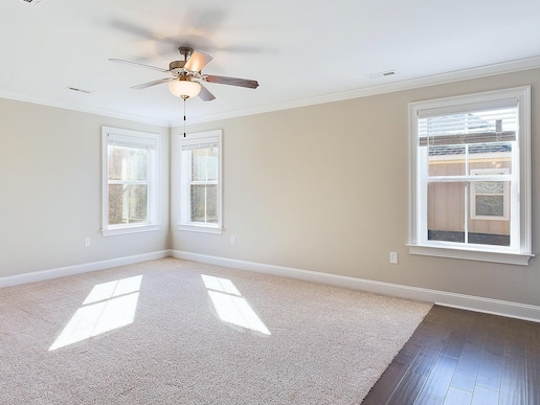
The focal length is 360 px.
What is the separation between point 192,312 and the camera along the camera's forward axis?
139 inches

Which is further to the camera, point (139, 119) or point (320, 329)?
point (139, 119)

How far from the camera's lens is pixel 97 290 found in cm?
420

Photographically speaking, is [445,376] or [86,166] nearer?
[445,376]

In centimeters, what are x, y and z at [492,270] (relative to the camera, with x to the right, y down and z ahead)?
(220, 67, 361)

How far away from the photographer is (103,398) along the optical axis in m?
2.09

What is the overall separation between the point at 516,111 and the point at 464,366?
246 centimetres

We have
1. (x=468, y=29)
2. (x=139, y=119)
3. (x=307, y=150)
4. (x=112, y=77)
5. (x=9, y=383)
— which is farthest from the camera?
(x=139, y=119)

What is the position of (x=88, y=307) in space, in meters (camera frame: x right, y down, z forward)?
(-1.87, 1.07, 3.63)

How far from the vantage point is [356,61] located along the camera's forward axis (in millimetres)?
3349

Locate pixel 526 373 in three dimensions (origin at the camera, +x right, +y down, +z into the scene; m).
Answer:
(1.72, 1.14, 2.48)

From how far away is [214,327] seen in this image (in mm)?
3177

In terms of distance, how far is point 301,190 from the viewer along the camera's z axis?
4.84 meters

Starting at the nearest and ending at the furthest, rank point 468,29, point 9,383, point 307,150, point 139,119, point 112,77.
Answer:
point 9,383 < point 468,29 < point 112,77 < point 307,150 < point 139,119

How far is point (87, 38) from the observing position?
2.77 metres

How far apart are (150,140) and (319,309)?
4.03 m

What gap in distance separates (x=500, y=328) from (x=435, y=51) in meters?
2.52

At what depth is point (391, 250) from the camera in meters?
4.16

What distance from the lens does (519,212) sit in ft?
11.3

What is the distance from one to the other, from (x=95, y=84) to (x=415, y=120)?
3.66 metres

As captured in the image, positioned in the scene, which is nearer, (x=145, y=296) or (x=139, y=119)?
(x=145, y=296)

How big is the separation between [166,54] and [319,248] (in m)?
2.95

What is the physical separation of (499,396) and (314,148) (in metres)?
3.21
